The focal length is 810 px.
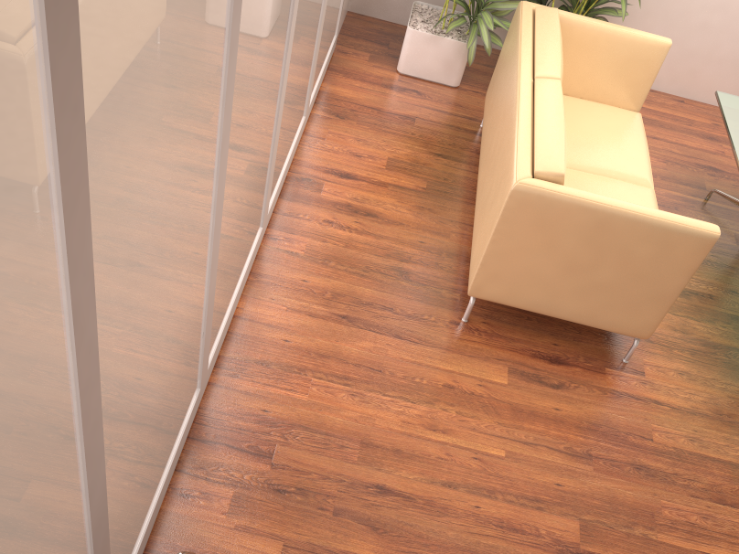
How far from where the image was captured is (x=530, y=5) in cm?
456

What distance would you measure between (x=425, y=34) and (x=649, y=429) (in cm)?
287

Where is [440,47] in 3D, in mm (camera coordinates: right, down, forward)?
(443, -1432, 5247)

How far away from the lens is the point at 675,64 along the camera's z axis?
5.84 meters

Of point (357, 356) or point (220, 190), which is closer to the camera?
point (220, 190)

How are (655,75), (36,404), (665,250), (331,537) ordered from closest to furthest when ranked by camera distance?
(36,404)
(331,537)
(665,250)
(655,75)

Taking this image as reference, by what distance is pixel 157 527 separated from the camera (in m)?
2.71

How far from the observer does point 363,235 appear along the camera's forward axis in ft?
13.5

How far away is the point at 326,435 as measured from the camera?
10.3 feet

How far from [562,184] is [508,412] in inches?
38.4

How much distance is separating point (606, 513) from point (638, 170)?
191cm

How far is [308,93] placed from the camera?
448cm

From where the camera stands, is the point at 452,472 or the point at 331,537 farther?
the point at 452,472

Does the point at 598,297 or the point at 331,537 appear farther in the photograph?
the point at 598,297

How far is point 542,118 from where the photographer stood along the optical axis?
11.9 feet

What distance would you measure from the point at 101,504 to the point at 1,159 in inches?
44.5

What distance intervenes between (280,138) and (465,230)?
3.79ft

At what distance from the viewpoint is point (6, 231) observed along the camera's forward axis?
1033 millimetres

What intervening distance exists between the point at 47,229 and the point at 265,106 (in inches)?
76.5

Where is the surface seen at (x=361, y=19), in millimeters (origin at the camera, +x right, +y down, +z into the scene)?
(-58, -1799, 5855)

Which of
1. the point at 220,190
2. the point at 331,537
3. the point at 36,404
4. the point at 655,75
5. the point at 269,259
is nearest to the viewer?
the point at 36,404

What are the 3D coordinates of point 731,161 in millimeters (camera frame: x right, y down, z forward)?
(2352, -744, 5444)

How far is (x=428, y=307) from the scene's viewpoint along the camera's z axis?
382 cm
